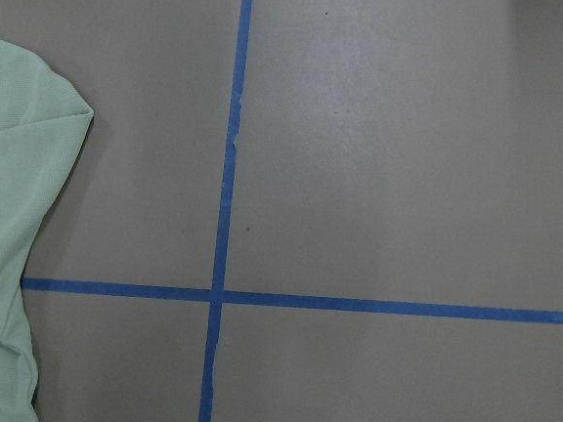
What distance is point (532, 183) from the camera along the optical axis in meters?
0.39

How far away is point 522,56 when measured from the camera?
16.24 inches

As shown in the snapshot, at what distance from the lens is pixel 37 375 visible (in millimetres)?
358

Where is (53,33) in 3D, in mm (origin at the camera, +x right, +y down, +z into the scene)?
(-211, -164, 417)

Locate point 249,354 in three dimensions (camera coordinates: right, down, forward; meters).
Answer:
(-0.026, 0.115, 0.363)

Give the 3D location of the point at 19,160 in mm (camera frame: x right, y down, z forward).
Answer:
(-227, -43, 389)

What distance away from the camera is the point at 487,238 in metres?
0.38

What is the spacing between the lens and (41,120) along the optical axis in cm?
39.9

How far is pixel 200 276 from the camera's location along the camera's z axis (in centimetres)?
37.4

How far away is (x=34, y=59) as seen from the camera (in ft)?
1.34

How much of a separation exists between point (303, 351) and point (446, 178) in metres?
0.19

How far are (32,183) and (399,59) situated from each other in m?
0.34

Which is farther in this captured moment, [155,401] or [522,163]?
[522,163]

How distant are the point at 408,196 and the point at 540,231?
11.4cm

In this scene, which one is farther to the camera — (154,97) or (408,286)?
(154,97)

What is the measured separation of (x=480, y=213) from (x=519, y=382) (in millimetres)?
139

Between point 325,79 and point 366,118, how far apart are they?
5.1cm

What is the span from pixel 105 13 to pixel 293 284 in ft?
1.00

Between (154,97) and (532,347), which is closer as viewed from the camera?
(532,347)

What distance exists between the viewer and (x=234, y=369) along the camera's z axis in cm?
36.1

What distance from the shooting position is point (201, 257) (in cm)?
37.8
